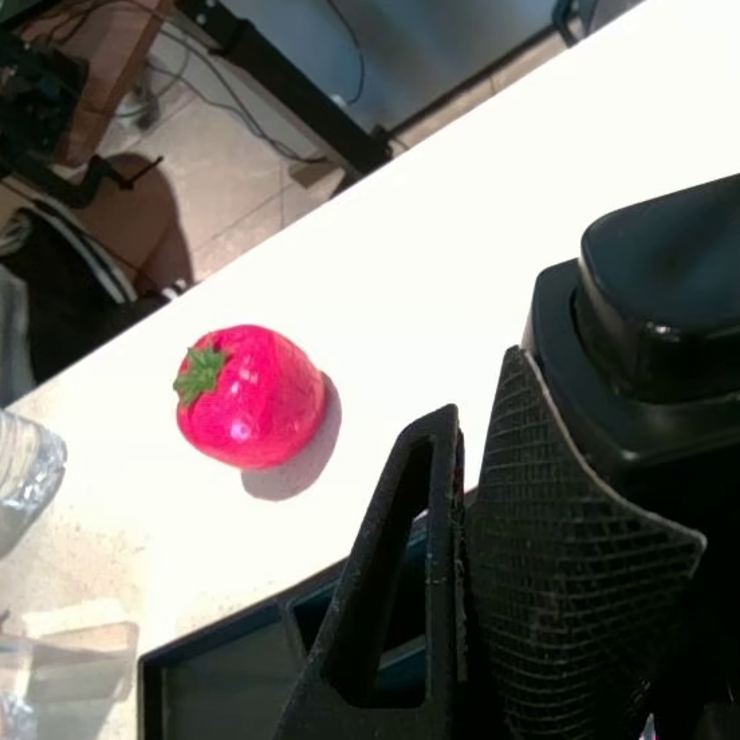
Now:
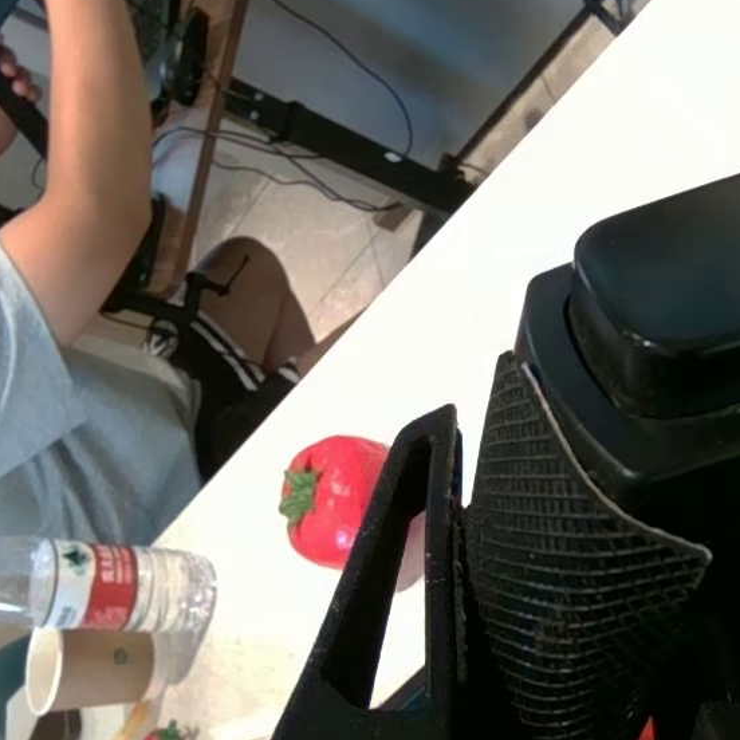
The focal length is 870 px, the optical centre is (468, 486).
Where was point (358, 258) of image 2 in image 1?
[263, 205]
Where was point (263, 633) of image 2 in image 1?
[110, 522]
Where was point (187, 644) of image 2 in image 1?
[14, 522]
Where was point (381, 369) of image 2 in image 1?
[308, 277]
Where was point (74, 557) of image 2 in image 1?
out of view
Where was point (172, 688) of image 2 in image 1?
out of view
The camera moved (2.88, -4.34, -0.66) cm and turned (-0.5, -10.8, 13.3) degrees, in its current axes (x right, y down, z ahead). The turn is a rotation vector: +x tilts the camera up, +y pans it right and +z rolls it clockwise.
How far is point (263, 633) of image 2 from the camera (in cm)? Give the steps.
Match in image 1: (110, 522)
Lens distortion: small
Without the rotation = (110, 522) rotated by (0.5, 10.8, -13.3) degrees = (304, 571)
Shift in y = 571 - 633 = -62 px
Pixels from centre = 571 - 486 = 85 px
Depth = (focal length · move down - pixels from centre · move ahead) / shift = (870 · (-4.34) - 85 · (-0.66)) / (-62) = (-3775.8 - (-56.1)) / (-62) = -3719.7 / (-62) = 60.0 cm
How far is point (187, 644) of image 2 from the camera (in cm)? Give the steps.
Match in image 1: (14, 522)
Lens distortion: small
Without the rotation = (14, 522) rotated by (0.5, 10.8, -13.3) degrees = (223, 590)
Shift in y = 590 - 644 = -54 px
Pixels from centre = 590 - 486 = 104 px
Depth = (focal length · move down - pixels from centre · move ahead) / shift = (870 · (-4.34) - 104 · (-0.66)) / (-54) = (-3775.8 - (-68.64)) / (-54) = -3707.16 / (-54) = 68.7 cm
